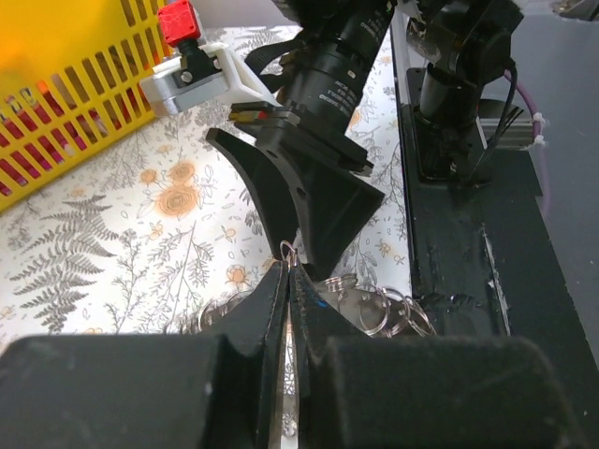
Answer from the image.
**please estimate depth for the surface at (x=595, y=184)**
Estimated at 35.6 cm.

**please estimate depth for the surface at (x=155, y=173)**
Estimated at 41.6 cm.

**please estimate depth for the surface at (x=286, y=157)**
Estimated at 20.8 cm.

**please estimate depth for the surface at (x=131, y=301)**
Estimated at 32.3 cm.

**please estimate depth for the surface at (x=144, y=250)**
Estimated at 35.4 cm.

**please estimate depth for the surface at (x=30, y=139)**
Estimated at 36.7 cm.

